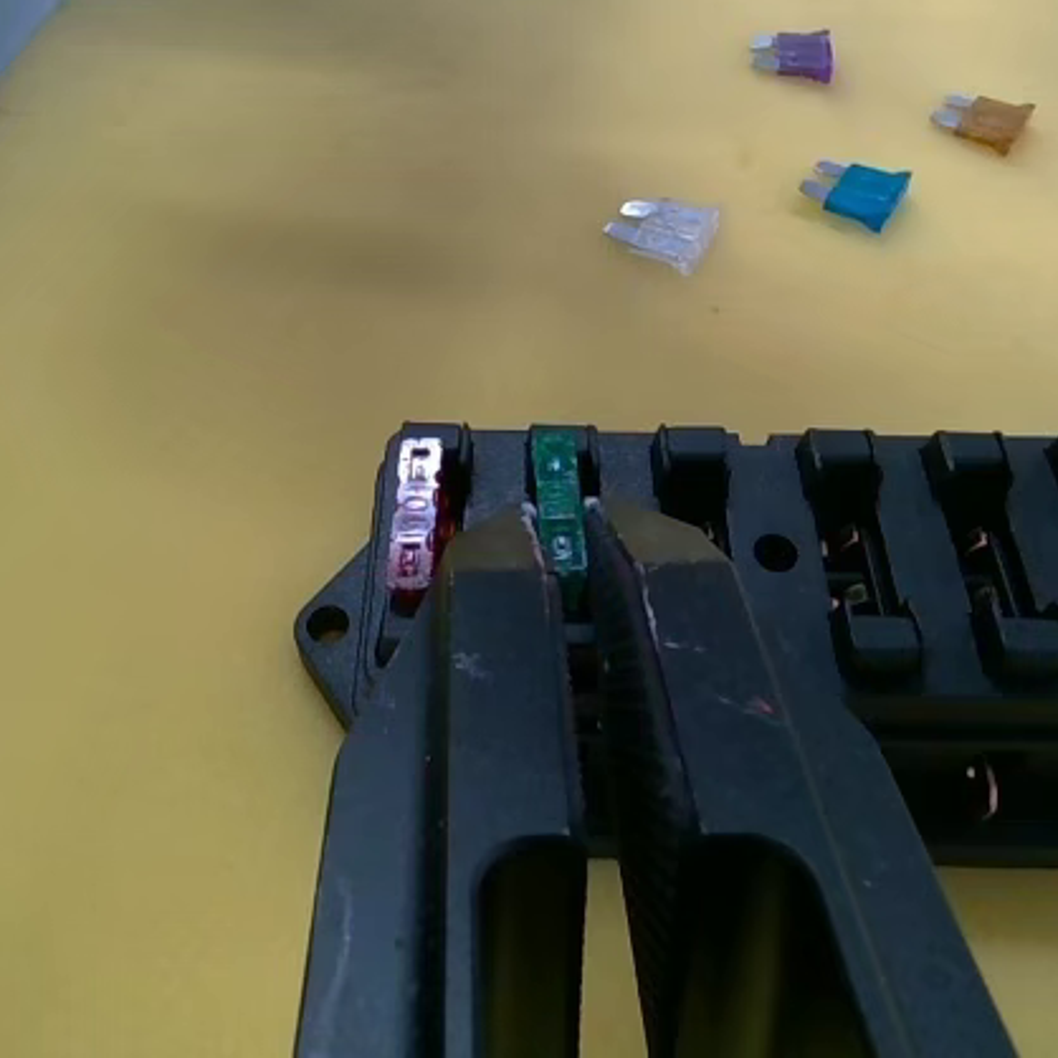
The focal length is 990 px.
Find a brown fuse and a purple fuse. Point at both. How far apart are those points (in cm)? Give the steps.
Brown fuse: pixel (978, 120), depth ≈ 21.9 cm
Purple fuse: pixel (798, 56), depth ≈ 23.3 cm
Offset in the image plane ≈ 4.1 cm
Depth offset = 23.3 − 21.9 = 1.4 cm
Straight-line distance = √(offset in the image plane² + depth offset²) = √(4.1² + 1.4²) = 4.3 cm
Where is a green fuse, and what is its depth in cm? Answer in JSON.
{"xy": [558, 482], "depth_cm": 12.0}
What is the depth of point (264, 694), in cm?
12.3
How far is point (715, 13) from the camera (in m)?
0.255
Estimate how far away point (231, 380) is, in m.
0.157
